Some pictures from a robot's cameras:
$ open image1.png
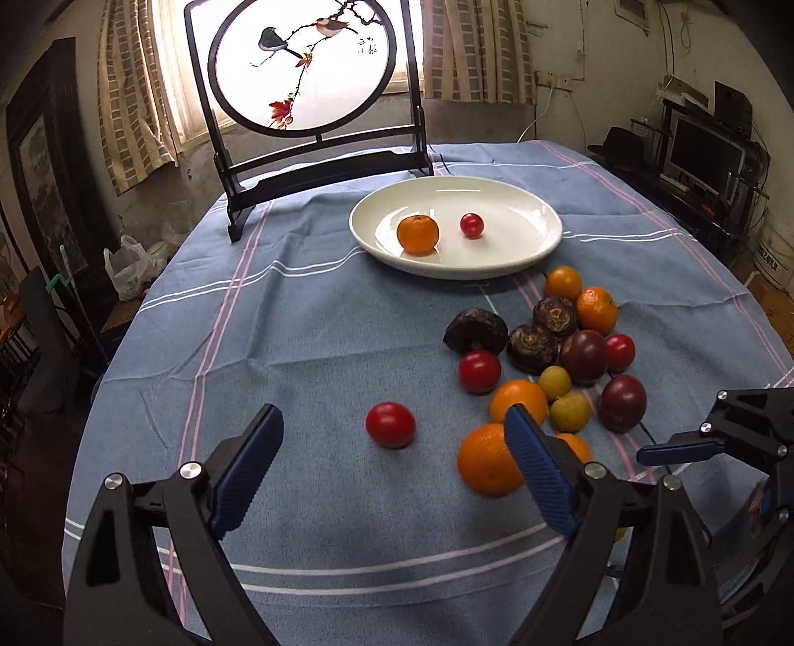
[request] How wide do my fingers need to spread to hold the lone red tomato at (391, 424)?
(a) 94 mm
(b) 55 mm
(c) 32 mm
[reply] c
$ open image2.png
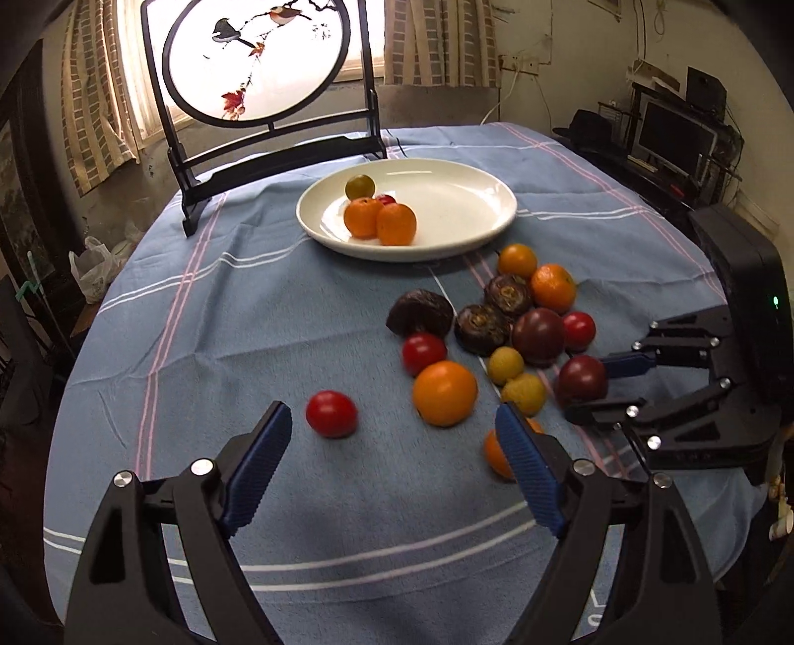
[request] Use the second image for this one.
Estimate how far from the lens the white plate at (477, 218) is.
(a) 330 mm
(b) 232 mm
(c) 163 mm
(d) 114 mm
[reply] a
